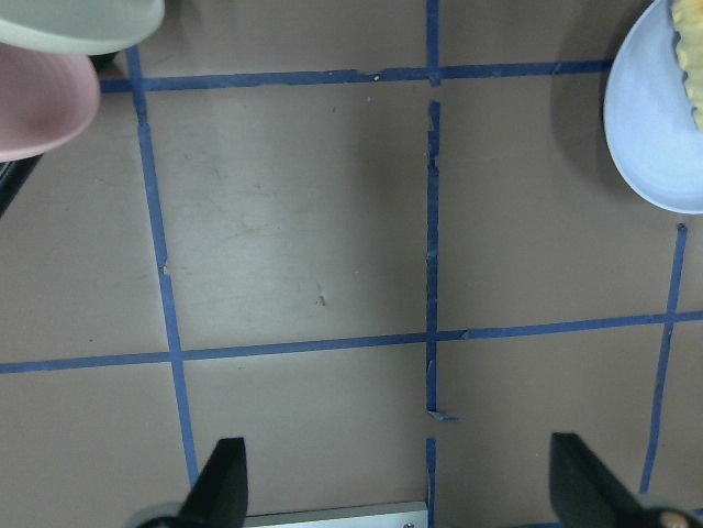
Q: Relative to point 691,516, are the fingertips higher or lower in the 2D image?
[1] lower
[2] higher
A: [2]
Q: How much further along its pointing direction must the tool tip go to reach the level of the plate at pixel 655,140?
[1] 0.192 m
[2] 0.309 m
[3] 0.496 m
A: [2]
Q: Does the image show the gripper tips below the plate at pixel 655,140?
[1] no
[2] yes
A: [2]
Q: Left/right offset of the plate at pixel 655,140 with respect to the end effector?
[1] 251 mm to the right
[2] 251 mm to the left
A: [1]
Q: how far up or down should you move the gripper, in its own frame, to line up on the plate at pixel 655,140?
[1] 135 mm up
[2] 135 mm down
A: [1]
